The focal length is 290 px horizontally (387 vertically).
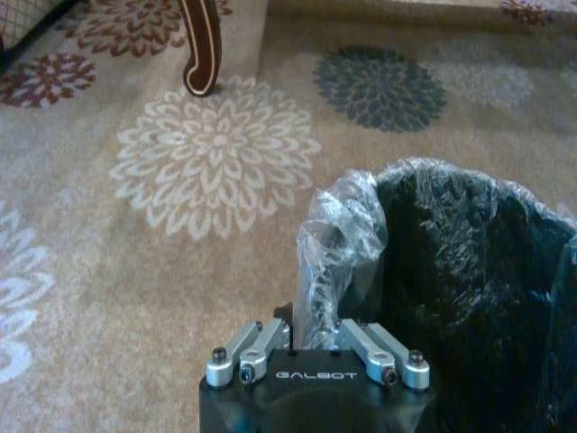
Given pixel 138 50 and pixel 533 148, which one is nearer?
pixel 533 148

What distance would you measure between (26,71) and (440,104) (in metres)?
1.13

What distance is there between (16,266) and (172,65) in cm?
54.9

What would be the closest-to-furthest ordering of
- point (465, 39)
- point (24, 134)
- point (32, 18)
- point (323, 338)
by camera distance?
point (323, 338)
point (24, 134)
point (32, 18)
point (465, 39)

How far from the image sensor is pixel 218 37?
721mm

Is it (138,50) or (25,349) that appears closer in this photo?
(25,349)

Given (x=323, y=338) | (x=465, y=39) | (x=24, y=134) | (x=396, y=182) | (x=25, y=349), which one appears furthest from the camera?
(x=465, y=39)

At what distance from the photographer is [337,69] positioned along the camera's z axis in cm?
88.2

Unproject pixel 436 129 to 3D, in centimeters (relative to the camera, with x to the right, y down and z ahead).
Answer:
(37.2, -17.0, 75.2)

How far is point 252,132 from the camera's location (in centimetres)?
70.6

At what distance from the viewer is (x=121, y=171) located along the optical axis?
24.02 inches

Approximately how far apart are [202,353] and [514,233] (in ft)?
1.27

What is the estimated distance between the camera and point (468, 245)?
233 mm

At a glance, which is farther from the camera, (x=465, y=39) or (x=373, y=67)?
(x=465, y=39)

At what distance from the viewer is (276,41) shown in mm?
955

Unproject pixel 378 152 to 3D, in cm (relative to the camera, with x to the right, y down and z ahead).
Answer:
(20.2, -11.4, 69.0)

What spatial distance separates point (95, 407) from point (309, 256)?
1.223 ft

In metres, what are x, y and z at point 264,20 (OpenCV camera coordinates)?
(-0.097, -0.518, 1.026)

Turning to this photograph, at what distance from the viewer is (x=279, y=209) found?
0.58 metres

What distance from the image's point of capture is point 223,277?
1.611 ft

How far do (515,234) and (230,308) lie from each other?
373 millimetres

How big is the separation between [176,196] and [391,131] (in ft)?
1.72

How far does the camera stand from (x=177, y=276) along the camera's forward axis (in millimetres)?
488
